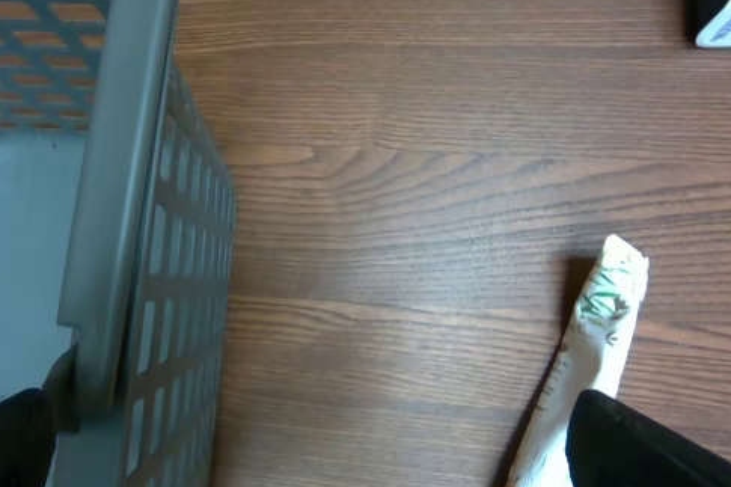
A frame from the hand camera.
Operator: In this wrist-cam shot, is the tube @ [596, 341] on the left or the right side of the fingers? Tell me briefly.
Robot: Right, judging by the image.
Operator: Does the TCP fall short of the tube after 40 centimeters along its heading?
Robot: No.
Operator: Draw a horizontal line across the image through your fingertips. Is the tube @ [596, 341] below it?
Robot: No.
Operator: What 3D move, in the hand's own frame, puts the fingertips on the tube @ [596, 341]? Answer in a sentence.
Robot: It's 19.6 centimeters right, 12.8 centimeters down and 19.3 centimeters forward.
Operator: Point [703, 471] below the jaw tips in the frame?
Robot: Yes.
